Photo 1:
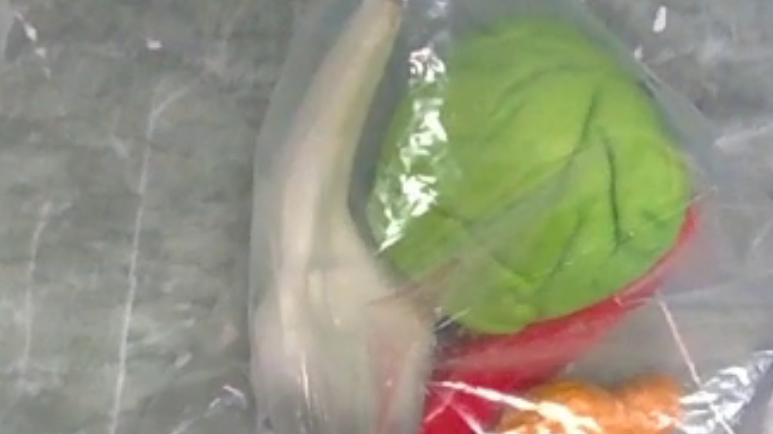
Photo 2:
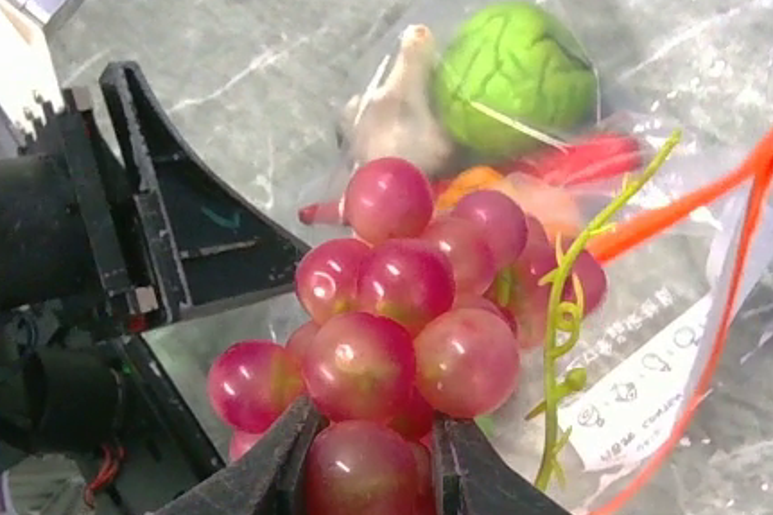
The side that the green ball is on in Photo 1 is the right.
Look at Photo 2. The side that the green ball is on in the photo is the right.
